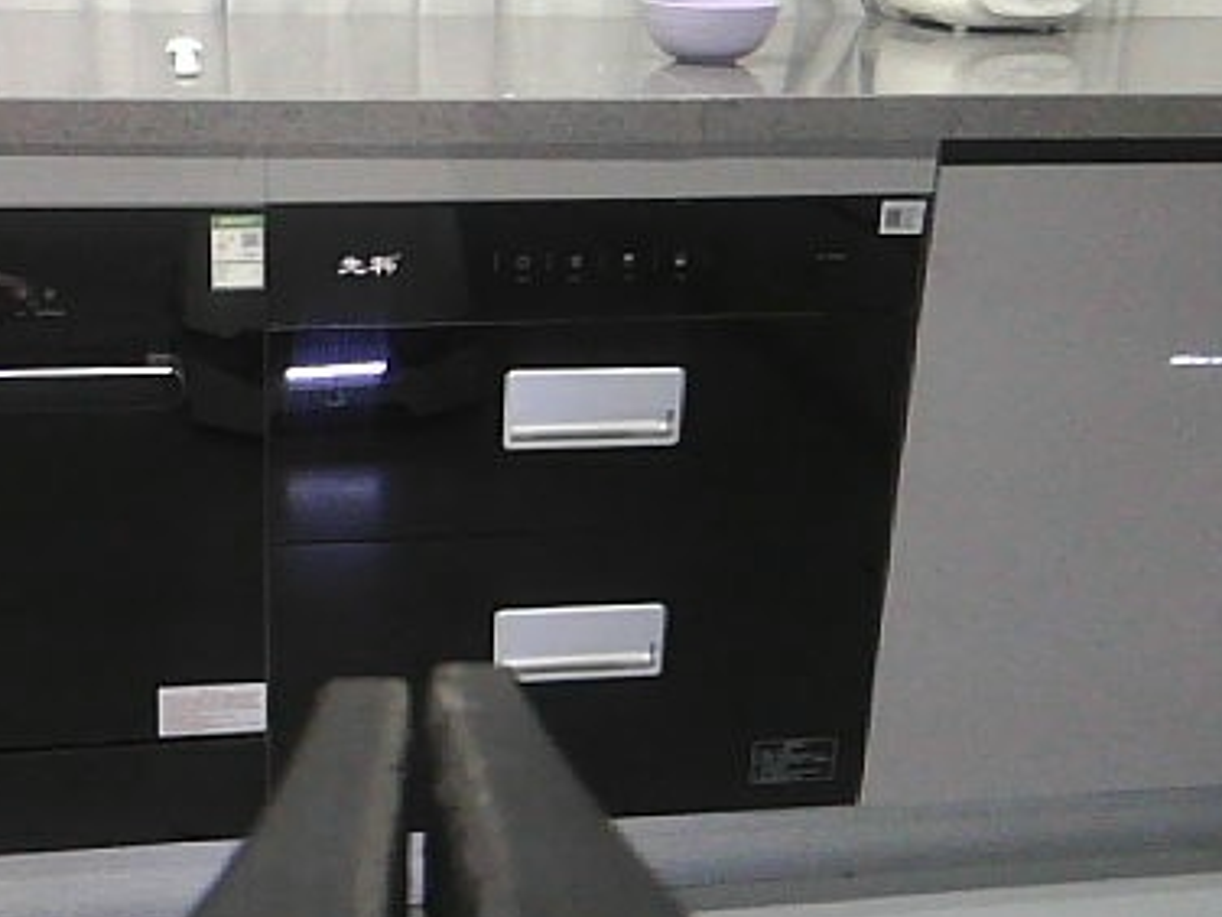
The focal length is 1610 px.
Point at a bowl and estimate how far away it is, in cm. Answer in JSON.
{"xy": [697, 27], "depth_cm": 148.6}
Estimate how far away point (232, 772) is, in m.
1.509
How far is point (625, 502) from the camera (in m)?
1.471
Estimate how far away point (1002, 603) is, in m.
1.555
